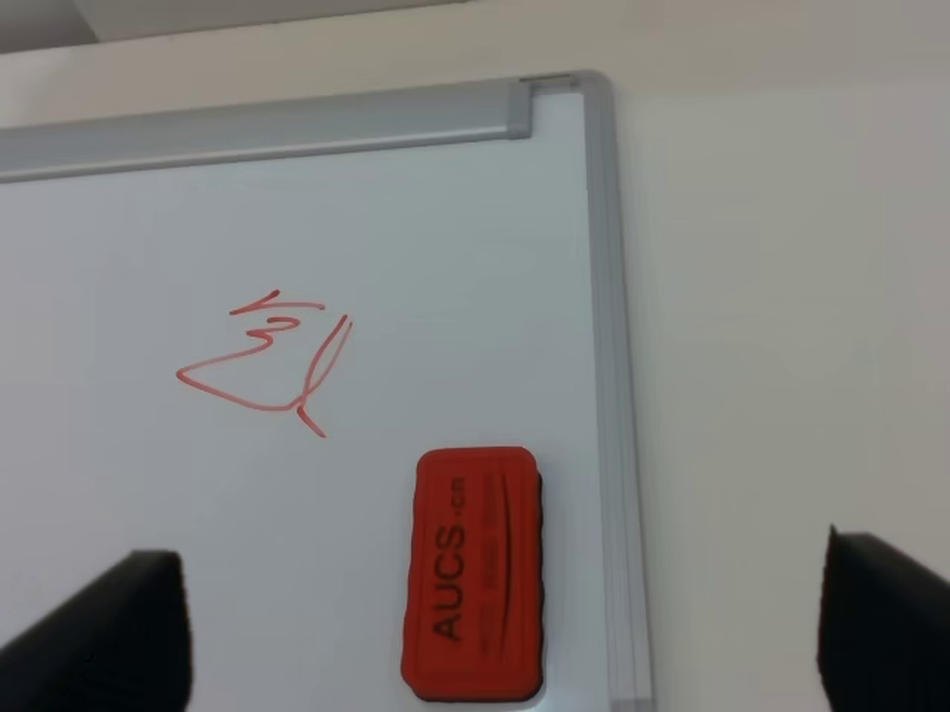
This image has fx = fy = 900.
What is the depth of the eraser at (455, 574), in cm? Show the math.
Actual span ~ 5.8 cm
Edges: (408, 574), (541, 574)
Span in pixels = 541 - 408 = 133 px
Depth = focal length * actual span / span in pixels = 900 * 5.8 / 133 = 39.2 cm
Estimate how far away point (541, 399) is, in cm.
45.6
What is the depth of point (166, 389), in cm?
49.5
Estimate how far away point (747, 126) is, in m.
0.538
